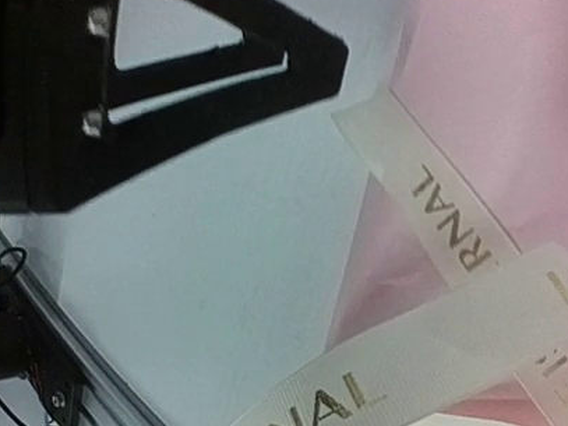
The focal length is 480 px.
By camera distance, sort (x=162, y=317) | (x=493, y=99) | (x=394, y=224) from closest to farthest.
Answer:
1. (x=493, y=99)
2. (x=394, y=224)
3. (x=162, y=317)

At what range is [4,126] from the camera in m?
0.09

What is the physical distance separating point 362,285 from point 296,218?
0.07 meters

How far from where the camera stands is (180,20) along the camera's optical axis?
0.974 ft

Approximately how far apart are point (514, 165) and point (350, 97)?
10.4 cm

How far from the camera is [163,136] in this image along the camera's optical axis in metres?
0.11

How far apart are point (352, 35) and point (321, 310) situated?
13.3cm

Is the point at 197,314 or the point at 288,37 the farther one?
the point at 197,314

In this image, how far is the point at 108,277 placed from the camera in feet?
1.12

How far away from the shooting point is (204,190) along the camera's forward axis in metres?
0.28

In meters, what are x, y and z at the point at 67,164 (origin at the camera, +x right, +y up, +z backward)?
(-0.046, 0.011, -0.095)

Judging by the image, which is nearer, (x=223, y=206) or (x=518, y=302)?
(x=518, y=302)

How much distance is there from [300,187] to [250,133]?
0.149 ft

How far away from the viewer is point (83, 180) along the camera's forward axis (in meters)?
0.10

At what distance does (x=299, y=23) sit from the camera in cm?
11.1

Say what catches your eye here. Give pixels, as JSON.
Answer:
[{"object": "ribbon", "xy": [392, 384]}]

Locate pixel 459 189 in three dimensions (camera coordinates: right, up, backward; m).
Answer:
(0.055, 0.008, -0.143)

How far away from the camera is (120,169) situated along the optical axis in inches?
4.12
